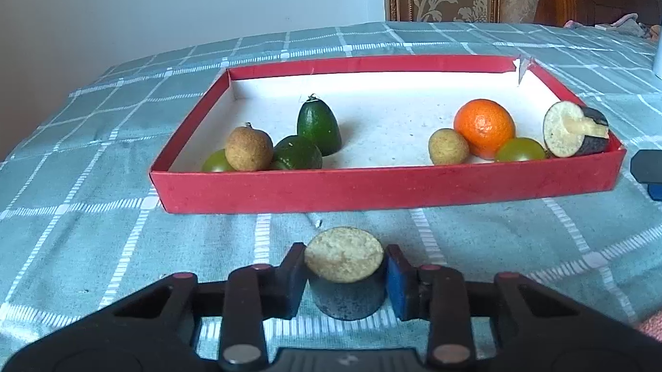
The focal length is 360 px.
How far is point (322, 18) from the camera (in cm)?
84.5
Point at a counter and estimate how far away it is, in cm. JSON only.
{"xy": [70, 158], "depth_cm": 28.3}
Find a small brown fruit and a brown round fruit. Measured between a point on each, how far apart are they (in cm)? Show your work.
Small brown fruit: at (448, 147), depth: about 22.0 cm
Brown round fruit: at (249, 149), depth: about 18.5 cm
Gap across the image: about 11.6 cm
Depth gap = 22.0 - 18.5 = 3.5 cm
Distance = sqrt(gap across the image^2 + depth gap^2) = sqrt(11.6^2 + 3.5^2) = 12.1 cm
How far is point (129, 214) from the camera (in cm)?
21.4
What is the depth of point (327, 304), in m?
0.139
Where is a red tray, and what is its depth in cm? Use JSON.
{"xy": [382, 187], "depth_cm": 19.3}
